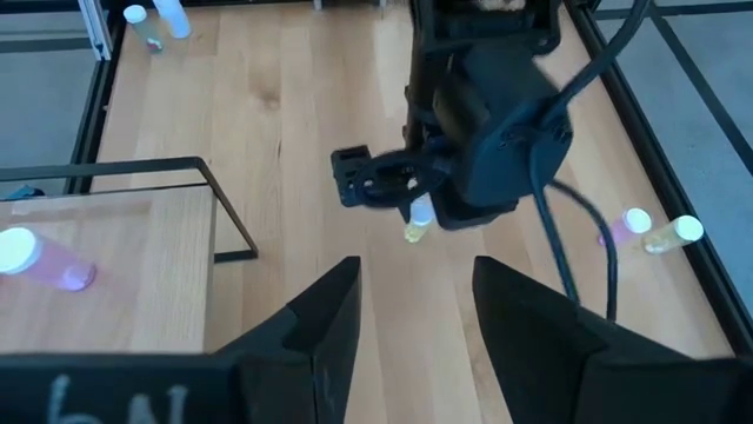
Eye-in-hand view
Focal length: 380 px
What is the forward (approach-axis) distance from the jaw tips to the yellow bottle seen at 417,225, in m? Estimated 0.278 m.
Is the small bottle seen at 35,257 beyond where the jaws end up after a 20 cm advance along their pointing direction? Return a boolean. False
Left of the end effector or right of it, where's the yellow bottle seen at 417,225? Right, judging by the image.
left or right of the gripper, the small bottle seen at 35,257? Going by the photo, left.
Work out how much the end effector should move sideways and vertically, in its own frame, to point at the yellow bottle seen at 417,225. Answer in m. It's 0.034 m to the right and 0.105 m down.
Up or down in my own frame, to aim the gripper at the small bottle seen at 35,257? In the end effector's frame, the vertical direction toward the small bottle seen at 35,257 is down.
